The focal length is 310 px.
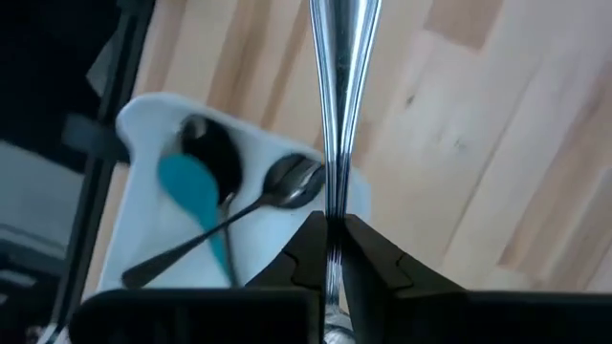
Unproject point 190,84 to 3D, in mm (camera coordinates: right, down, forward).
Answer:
(-86, -67, 230)

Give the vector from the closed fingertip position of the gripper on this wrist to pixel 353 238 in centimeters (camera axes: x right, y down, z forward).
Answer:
(0.2, -0.2, -2.6)

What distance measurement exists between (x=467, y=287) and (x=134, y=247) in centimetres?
27.0

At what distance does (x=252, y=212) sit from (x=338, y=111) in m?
0.170

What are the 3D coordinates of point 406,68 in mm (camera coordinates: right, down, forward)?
(73, -78, 226)

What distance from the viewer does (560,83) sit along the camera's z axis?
227mm

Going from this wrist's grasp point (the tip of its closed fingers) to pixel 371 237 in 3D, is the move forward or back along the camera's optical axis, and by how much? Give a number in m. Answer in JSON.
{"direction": "back", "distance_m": 0.026}

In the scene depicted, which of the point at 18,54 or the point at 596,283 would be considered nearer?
the point at 18,54

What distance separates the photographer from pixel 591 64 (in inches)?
8.81

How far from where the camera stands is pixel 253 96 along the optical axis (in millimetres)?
231

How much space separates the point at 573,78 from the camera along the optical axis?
0.741ft

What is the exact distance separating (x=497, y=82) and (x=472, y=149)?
0.168 feet

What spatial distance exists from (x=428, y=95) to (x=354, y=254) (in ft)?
0.609

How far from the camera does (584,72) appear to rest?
8.85 inches

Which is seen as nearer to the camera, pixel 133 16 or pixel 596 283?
pixel 133 16

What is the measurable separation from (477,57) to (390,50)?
2.51 inches

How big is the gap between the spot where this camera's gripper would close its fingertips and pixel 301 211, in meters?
0.138

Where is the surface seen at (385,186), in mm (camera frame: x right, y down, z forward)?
(61, 9, 243)

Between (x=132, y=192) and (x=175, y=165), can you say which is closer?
(x=132, y=192)

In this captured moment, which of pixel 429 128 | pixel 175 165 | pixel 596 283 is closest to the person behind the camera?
pixel 175 165

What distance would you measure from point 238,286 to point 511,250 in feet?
0.736

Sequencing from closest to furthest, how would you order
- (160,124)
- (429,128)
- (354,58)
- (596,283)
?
(354,58), (160,124), (429,128), (596,283)

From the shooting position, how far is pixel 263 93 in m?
0.230

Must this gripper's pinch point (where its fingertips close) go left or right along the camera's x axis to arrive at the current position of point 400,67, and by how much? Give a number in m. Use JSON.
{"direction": "right", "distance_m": 0.057}

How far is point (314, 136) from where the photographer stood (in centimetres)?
23.6

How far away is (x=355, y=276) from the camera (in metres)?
0.081

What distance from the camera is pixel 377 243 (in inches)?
3.14
